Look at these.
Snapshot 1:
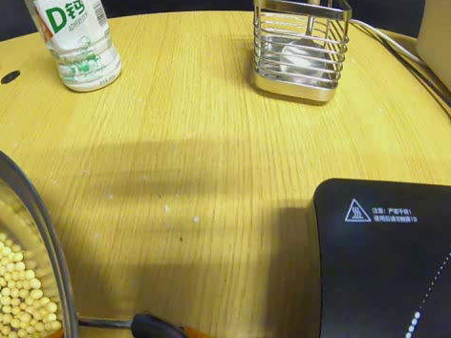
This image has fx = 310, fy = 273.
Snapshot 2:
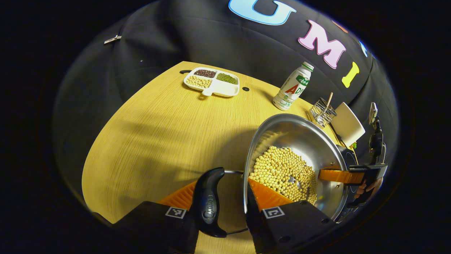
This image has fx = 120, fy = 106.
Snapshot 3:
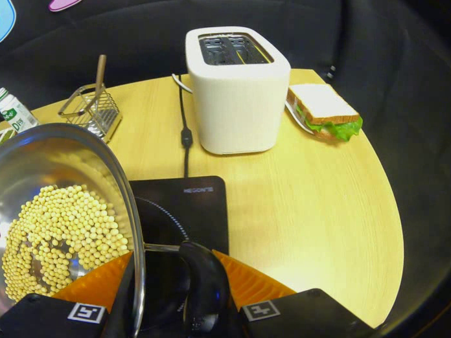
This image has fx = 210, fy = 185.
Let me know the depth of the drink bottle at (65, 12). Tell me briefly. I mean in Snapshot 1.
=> 208 mm.
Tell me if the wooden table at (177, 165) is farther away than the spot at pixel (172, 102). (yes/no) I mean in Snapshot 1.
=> No
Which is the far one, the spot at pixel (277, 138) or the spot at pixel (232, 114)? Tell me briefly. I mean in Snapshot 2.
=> The spot at pixel (232, 114) is further.
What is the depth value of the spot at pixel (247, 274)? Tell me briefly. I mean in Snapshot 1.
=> I'd say 168 mm.
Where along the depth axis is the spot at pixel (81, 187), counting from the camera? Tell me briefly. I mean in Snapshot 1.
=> Around 203 mm.
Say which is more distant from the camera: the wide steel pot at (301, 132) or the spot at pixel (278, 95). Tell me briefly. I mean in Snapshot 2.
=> The spot at pixel (278, 95) lies farther out.
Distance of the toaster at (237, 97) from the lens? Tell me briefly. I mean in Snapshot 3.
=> Close to 228 mm.
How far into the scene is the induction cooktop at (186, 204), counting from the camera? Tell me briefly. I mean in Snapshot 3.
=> It's roughly 232 mm from the lens.
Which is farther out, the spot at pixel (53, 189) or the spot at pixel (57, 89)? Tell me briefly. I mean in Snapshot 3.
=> The spot at pixel (57, 89) is deeper.
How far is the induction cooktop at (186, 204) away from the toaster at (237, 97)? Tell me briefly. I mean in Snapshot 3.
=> About 152 mm.
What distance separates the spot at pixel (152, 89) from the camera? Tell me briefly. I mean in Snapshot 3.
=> It's about 472 mm away.
